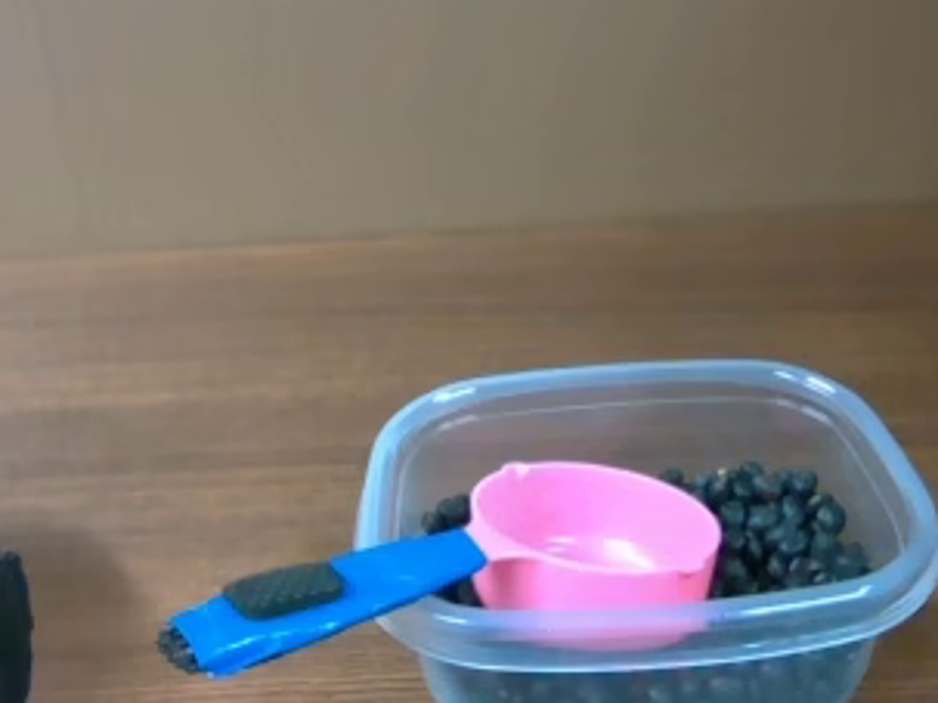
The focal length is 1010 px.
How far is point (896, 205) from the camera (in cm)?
64.0
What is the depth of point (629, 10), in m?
0.586
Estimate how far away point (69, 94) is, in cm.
59.0
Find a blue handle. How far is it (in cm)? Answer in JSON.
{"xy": [376, 580], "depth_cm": 24.3}
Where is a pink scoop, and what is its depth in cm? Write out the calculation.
Pixel: (595, 537)
Opposite edges: (472, 535), (719, 535)
Apparent size = 719 - 472 = 247 px
Physical size ~ 7.0 cm
Depth = focal length * physical size / apparent size = 1010 * 7.0 / 247 = 28.6 cm
